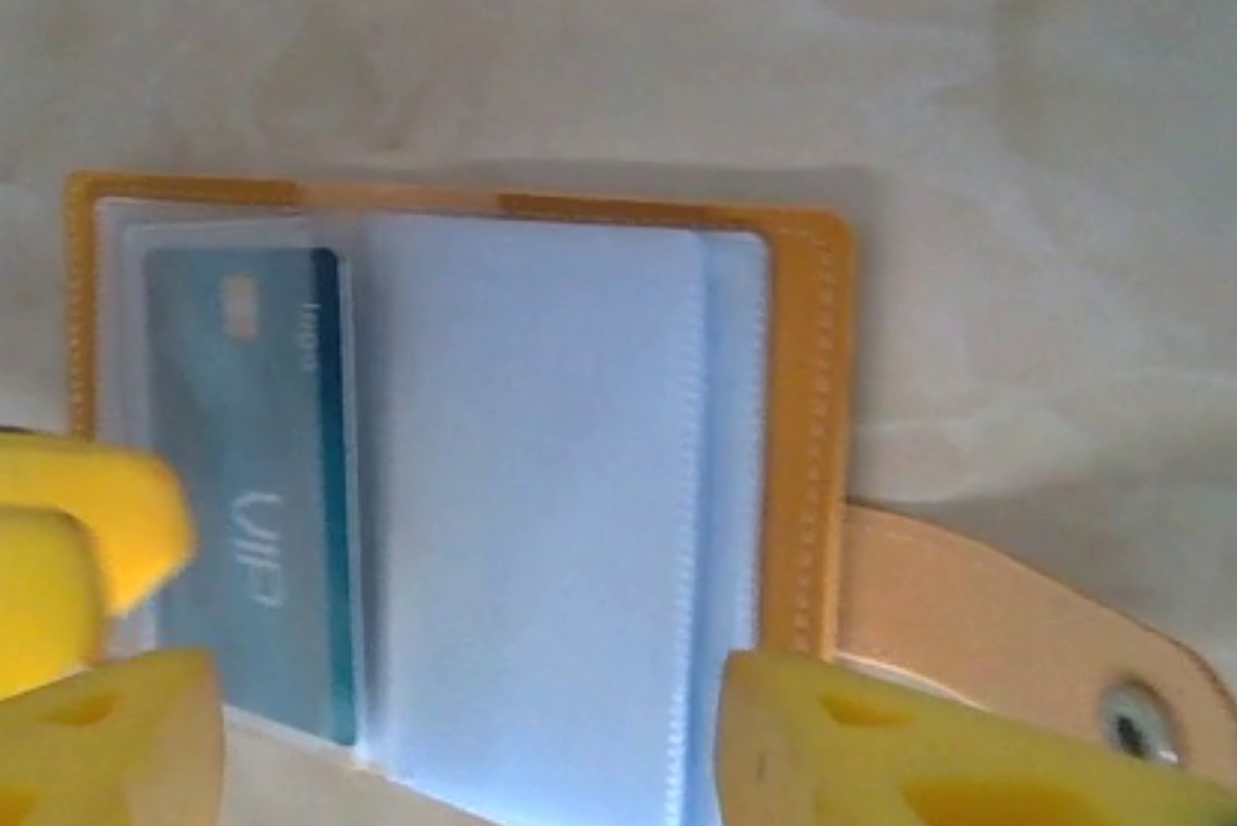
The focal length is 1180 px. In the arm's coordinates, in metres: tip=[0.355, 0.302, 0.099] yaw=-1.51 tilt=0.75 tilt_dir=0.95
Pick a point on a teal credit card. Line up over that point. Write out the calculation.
Teal credit card: pixel (248, 478)
Spot straight below the gripper: (820, 519)
Error right in the picture ≈ -0.102 m
Error up in the picture ≈ -0.005 m (as if seen from straight overhead; perspective puts the point's pixel above the landing spot)
Picture right, in the arm's axes = (cos(yaw), sin(yaw)) = (cos(-1.51), sin(-1.51)) = (0.061, -0.998)
Picture up, in the arm's axes = (-sin(yaw), cos(yaw)) = (0.998, 0.061)
Move = error right × picture right + error up × picture up = -0.102 × (0.061, -0.998) + (-0.005) × (0.998, 0.061) = (-0.011, 0.101) m
Goal = tip + move = (0.355, 0.302) + (-0.011, 0.101) = (0.344, 0.403) m
Length of the move = √((-0.011)² + 0.101²) = 0.102 m
Lined up already (within 0.02 m)? 0.102 ≥ 0.02, so no
